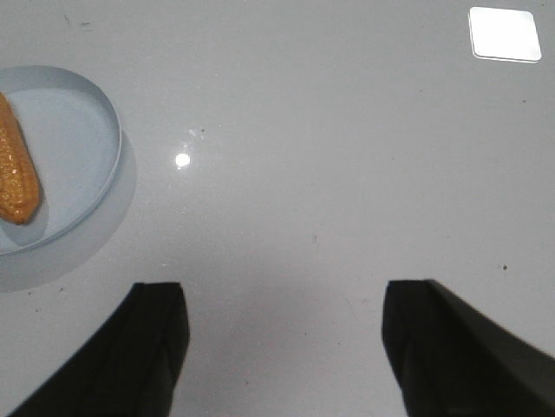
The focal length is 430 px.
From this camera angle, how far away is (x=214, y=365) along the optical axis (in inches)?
11.96

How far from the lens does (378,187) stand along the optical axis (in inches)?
14.52

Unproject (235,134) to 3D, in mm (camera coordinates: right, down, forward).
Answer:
(-36, -59, 391)

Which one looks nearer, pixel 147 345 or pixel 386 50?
pixel 147 345

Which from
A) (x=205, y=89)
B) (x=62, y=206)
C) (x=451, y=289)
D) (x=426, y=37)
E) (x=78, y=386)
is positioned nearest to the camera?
(x=78, y=386)

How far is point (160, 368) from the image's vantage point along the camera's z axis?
8.6cm

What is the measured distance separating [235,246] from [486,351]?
0.276 m

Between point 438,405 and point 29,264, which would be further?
point 29,264

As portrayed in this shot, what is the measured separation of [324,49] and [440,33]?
0.124 m

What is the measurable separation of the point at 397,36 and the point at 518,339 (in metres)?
0.424

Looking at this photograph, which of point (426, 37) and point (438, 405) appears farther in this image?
point (426, 37)

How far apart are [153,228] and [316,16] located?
28.4cm

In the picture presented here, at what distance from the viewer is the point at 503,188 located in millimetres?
370

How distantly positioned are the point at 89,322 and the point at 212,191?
0.136 m

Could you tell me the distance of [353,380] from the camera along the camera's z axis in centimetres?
30.1

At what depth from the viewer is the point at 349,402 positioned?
0.967 ft

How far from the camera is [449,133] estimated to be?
0.395m

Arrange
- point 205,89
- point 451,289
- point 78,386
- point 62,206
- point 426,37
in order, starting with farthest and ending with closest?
1. point 426,37
2. point 205,89
3. point 62,206
4. point 451,289
5. point 78,386

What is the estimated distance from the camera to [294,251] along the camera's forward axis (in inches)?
13.46

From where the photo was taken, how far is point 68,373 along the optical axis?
77mm

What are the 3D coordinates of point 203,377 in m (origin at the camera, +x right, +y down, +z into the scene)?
(-0.050, 0.125, 0.300)

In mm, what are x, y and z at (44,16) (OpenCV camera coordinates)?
(-242, -192, 453)

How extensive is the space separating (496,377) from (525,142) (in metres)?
0.380
